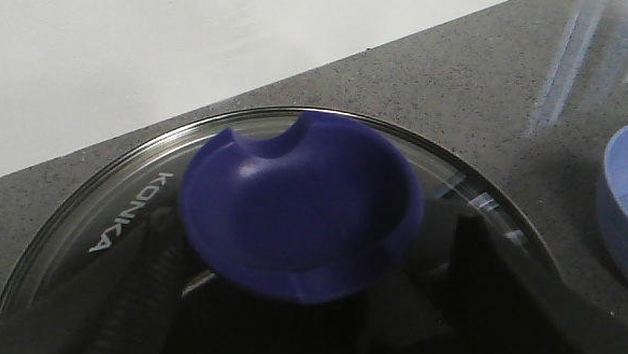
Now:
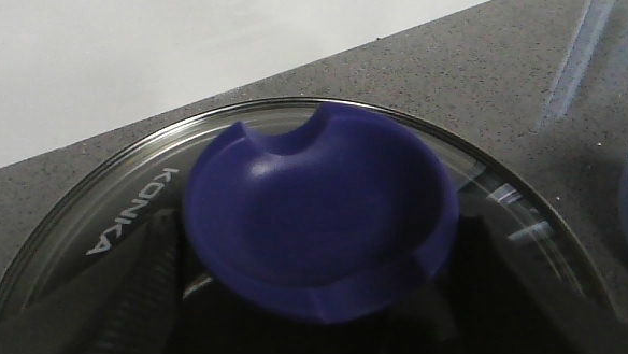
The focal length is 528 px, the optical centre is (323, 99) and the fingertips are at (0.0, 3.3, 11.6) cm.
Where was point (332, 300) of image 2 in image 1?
[310, 284]
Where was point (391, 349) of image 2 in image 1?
[372, 330]
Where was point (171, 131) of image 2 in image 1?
[166, 139]
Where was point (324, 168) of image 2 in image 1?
[306, 170]
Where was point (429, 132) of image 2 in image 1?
[407, 139]
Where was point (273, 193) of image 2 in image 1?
[260, 192]
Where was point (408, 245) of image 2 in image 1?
[377, 236]
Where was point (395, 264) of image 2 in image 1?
[365, 252]
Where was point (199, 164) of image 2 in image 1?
[191, 167]
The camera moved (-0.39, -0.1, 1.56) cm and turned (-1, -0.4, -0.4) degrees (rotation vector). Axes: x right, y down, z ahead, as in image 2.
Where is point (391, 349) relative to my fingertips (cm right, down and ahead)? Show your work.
Match in image 1: (372, 330)
Lens distortion: small
With the camera's turn undone = (372, 330) rotated by (1, 0.4, 0.4) degrees = (374, 320)
Shift in y = 320 - 349 = -29 px
Pixels from centre = 320 - 99 = 221 px
Depth = (focal length · move down - pixels from centre · move ahead) / shift = (528 · (-0.1) - 221 · 1.56) / (-29) = (-52.8 - 344.76) / (-29) = -397.56 / (-29) = 13.7 cm
Right of the camera = (x - centre x) · depth / focal length = (391 - 323) · 13.7 / 528 = 1.8 cm
Down from the camera = (y - centre y) · depth / focal length = (349 - 99) · 13.7 / 528 = 6.5 cm
From the fingertips = (right, down, depth) - fingertips = (1.8, 6.5, 13.7) - (0.0, 3.3, 11.6) = (1.8, 3.2, 2.1) cm
If I closed now, would that point be between the fingertips? no
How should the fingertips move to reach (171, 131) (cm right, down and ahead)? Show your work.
Match in image 1: (166, 139)
Lens distortion: small
With the camera's turn undone = (166, 139) rotated by (1, 0.4, 0.4) degrees = (170, 129)
Shift in y = 129 - 131 = -2 px, too small to triangulate
Depth by eye ≈ 19.6 cm
Right of the camera = (x - centre x) · depth / focal length = (171 - 323) · 19.6 / 528 = -5.6 cm
Down from the camera = (y - centre y) · depth / focal length = (131 - 99) · 19.6 / 528 = 1.2 cm
From the fingertips = (right, down, depth) - fingertips = (-5.6, 1.2, 19.6) - (0.0, 3.3, 11.6) = (-5.6, -2.1, 8.0) cm
If I closed now, would that point be between the fingertips? no
